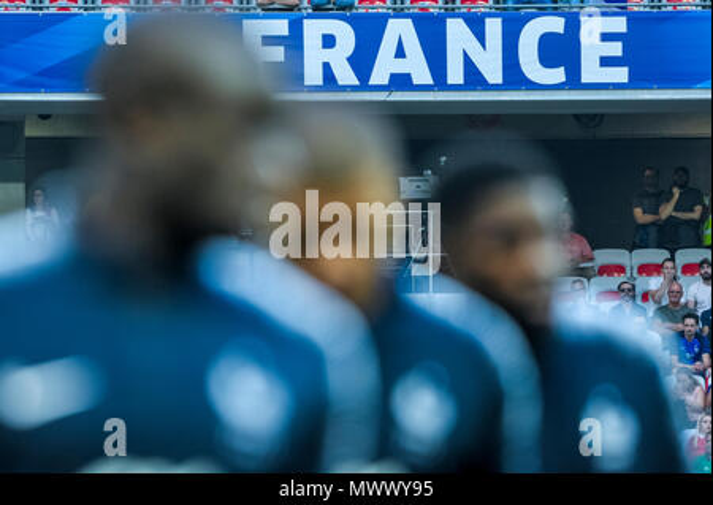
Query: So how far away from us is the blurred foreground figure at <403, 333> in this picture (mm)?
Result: 1975 mm
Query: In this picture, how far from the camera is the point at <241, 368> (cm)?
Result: 197 cm
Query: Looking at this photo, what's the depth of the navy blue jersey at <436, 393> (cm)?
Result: 205 cm
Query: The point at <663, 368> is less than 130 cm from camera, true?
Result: no
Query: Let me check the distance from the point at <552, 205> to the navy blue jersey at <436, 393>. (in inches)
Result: 12 in
